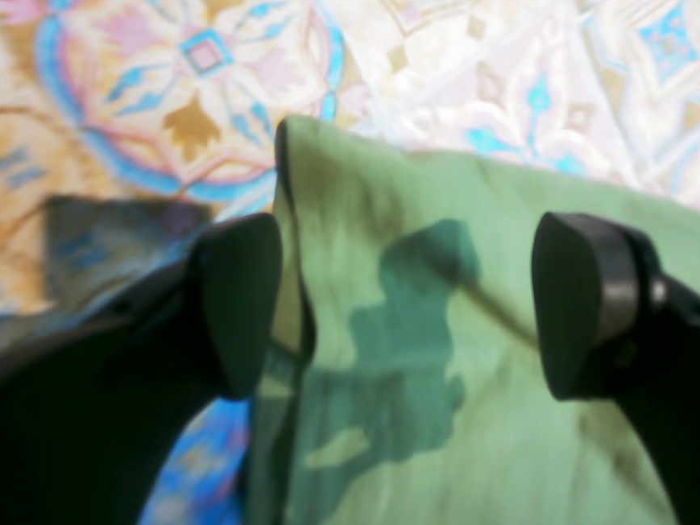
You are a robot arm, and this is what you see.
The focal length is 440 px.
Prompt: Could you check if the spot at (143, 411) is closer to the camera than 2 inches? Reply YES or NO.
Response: NO

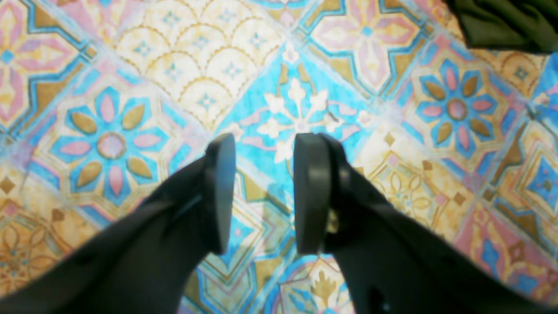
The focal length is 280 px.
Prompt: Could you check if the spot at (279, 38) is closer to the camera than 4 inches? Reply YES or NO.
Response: NO

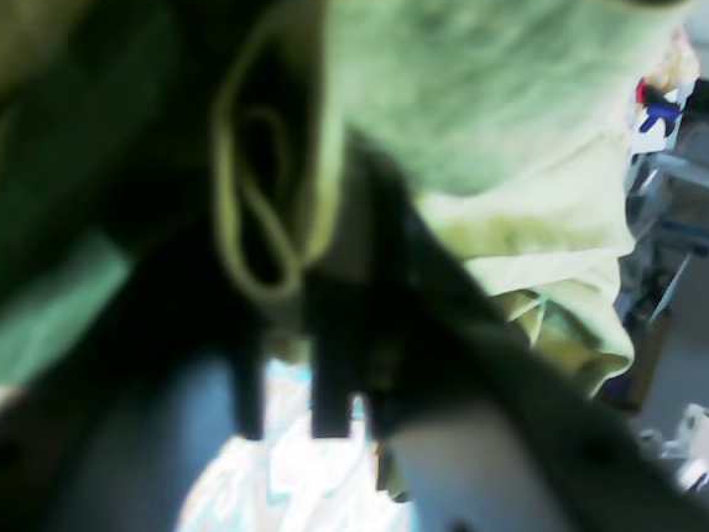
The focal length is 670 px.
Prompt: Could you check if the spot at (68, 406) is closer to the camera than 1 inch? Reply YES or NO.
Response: NO

